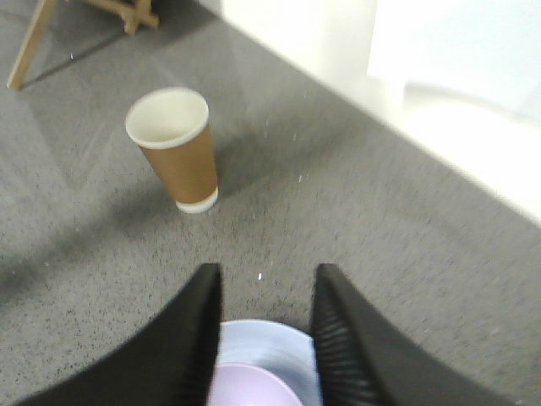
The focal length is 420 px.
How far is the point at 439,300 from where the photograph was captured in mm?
442

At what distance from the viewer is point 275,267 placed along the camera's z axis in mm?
478

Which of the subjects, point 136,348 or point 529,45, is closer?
point 136,348

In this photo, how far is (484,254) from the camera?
47.7cm

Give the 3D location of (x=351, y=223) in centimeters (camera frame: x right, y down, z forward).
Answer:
(9.5, 4.3, 51.4)

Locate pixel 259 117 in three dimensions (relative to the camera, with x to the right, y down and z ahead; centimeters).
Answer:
(-2.2, -11.1, 65.8)

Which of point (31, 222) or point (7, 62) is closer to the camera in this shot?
point (31, 222)

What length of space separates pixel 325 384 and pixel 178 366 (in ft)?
0.150

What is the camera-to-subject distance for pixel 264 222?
1.707 ft

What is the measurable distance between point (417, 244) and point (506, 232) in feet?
0.346

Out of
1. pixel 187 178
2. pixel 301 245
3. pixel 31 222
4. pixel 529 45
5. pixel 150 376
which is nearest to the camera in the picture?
pixel 150 376

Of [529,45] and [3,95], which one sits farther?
[3,95]

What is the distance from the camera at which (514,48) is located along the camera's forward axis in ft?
1.215

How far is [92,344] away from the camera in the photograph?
0.429 m

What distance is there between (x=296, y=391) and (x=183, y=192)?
234mm

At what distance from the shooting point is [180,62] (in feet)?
2.520

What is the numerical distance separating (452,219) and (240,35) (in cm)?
52.6

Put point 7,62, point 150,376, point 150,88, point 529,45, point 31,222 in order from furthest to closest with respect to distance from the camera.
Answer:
1. point 7,62
2. point 150,88
3. point 31,222
4. point 529,45
5. point 150,376

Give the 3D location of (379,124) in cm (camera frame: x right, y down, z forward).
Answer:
(15.6, -9.4, 61.6)

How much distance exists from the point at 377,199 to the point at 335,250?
98 millimetres

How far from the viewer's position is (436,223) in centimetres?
50.8

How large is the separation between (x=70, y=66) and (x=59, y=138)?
0.197 metres

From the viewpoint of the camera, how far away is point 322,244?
0.495 metres
